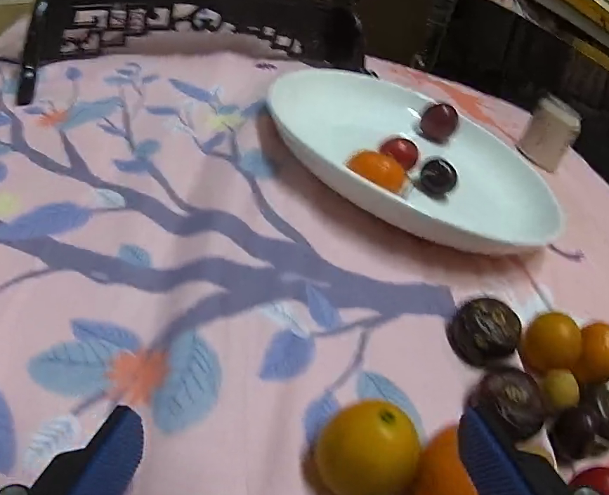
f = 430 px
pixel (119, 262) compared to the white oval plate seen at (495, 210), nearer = pixel (119, 262)
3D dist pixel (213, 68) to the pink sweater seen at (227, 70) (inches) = no pink sweater in this image
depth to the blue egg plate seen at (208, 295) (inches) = not in view
